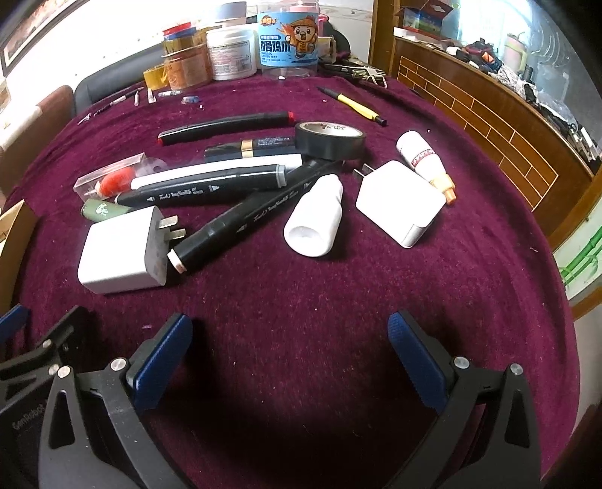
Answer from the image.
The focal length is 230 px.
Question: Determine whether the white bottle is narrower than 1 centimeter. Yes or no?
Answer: no

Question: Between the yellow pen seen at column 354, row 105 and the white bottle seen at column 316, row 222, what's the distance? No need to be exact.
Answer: 21 centimeters

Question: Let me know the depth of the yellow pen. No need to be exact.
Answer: 24 centimeters

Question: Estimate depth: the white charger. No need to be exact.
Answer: 11 centimeters

